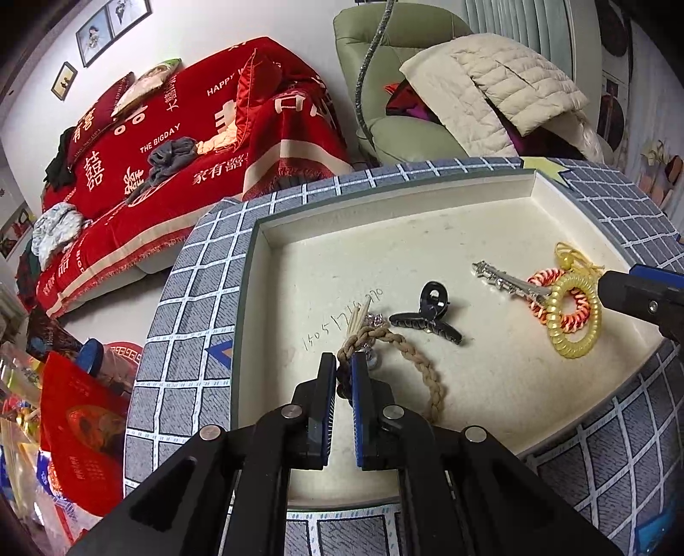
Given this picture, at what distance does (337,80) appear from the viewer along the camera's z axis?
1.10 metres

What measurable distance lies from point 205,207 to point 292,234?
2.436 ft

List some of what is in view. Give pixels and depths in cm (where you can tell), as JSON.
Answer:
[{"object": "cream tray", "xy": [428, 205], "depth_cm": 22.5}, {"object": "yellow coil hair tie", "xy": [573, 317]}, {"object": "braided tan bracelet", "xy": [411, 355]}, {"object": "red-covered sofa", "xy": [171, 141], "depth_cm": 90.1}, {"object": "silver hair clip", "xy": [507, 280], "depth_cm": 15.5}]

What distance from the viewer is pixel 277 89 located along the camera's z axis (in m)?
0.79

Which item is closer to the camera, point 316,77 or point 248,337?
point 248,337

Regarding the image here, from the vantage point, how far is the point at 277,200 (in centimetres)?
29.6

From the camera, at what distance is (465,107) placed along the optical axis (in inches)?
17.63

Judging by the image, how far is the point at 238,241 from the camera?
0.26 m

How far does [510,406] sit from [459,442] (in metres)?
0.08

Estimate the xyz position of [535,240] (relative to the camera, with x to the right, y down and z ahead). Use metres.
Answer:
(0.168, -0.046, 0.186)

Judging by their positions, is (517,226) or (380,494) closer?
(380,494)

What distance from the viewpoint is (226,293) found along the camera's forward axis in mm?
212

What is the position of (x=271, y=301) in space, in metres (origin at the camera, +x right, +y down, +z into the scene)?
(-0.055, 0.006, 0.191)

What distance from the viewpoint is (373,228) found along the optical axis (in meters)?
0.23

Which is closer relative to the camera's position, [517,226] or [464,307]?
[464,307]

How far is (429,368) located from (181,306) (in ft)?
0.70

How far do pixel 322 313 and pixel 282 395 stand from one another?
6.1 centimetres

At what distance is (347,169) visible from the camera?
725mm
